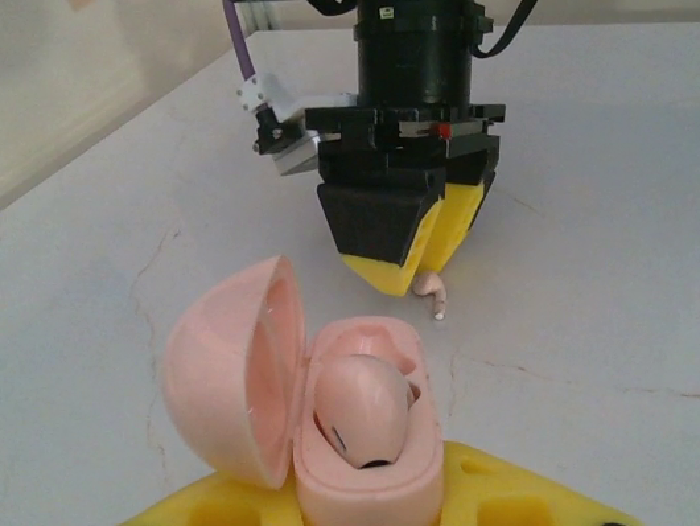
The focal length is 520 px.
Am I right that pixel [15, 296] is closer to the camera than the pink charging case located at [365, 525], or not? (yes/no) no
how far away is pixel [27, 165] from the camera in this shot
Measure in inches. 21.9 in
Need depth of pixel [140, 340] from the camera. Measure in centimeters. 33.4 cm
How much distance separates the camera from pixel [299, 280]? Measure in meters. 0.343 m
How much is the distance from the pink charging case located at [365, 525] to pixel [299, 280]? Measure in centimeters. 28.5 cm
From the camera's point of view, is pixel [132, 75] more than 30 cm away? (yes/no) yes
